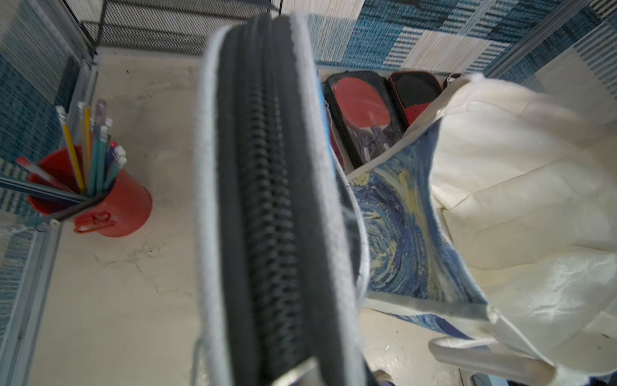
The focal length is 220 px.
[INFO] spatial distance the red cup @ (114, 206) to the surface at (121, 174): 4.1 cm
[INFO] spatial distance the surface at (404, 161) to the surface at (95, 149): 34.8 cm
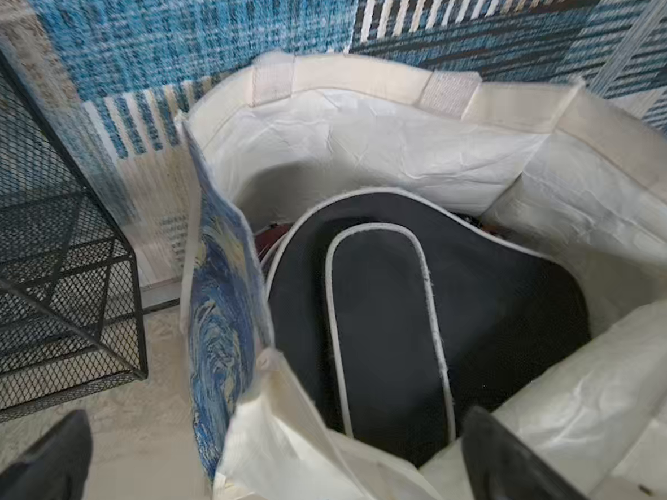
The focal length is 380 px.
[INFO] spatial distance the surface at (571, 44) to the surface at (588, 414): 33.7 cm
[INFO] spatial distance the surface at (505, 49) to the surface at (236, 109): 26.7 cm
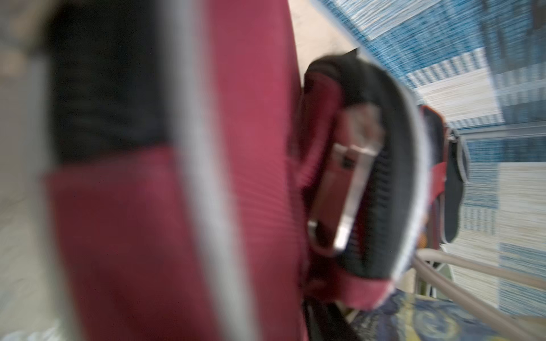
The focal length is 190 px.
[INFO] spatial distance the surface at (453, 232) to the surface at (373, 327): 44.4 cm
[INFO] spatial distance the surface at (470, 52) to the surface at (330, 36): 28.3 cm
